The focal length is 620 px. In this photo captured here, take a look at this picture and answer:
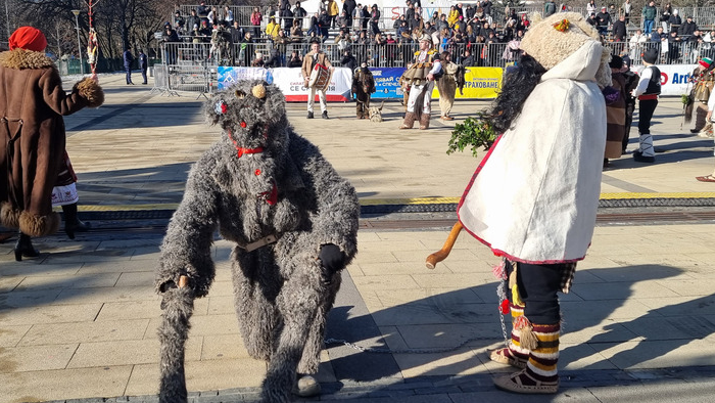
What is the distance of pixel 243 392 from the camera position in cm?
311

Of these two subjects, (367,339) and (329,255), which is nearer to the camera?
(329,255)

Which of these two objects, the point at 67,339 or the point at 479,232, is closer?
the point at 479,232

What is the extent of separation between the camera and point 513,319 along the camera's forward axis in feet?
12.0

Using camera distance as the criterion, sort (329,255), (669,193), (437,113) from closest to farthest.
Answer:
(329,255) < (669,193) < (437,113)

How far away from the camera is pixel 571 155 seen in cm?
287

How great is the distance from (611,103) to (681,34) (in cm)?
2112

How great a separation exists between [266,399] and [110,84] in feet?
115

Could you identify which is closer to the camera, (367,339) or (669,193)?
(367,339)

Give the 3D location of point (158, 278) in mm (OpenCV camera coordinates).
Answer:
(-862, 334, 2652)

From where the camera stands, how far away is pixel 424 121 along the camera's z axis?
1452 cm

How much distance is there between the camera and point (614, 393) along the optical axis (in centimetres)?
318

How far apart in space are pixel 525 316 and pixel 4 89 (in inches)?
160

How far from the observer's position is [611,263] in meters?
5.23

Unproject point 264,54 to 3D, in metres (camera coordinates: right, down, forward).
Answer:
(-3.62, -5.67, 23.73)

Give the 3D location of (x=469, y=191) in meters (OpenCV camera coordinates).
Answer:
(0.56, -0.05, 3.13)

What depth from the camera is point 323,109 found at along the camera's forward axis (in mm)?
16502

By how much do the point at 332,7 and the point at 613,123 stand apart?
2127 cm

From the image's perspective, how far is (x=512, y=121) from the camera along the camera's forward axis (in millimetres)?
2941

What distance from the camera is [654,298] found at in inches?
177

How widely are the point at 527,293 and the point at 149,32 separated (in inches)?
2592

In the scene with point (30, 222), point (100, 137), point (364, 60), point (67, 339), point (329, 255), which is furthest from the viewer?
point (364, 60)

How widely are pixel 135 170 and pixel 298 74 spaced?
12.2 m
